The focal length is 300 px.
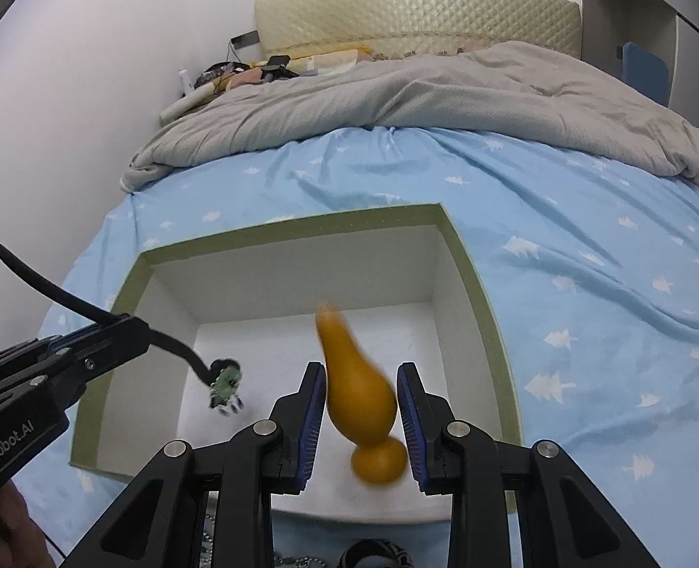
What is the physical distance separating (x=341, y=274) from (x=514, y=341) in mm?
156

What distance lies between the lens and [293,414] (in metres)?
0.085

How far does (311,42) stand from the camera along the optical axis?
3.897 ft

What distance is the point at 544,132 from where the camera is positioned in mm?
432

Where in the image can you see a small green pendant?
(225,383)

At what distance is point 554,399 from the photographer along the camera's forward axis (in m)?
0.187

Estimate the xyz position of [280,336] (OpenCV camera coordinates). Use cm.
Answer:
(-6.3, 4.8, 26.6)

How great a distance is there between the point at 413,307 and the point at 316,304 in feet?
0.282

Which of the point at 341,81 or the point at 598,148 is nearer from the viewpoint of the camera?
the point at 598,148

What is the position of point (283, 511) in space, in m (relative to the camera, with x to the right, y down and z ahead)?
(-0.048, 0.161, 0.166)

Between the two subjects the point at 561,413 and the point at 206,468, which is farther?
the point at 561,413

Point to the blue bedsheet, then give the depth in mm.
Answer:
(605,310), 221 mm

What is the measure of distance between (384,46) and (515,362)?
1.596m

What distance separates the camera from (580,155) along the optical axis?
1.375ft

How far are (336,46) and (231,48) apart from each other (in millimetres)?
651

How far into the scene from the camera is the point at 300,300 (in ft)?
0.854

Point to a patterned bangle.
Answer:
(375,567)

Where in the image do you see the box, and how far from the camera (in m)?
(291, 232), 0.204 m

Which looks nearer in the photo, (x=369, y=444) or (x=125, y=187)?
(x=369, y=444)

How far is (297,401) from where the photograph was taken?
9.3 cm

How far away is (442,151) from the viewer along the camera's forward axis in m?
0.447
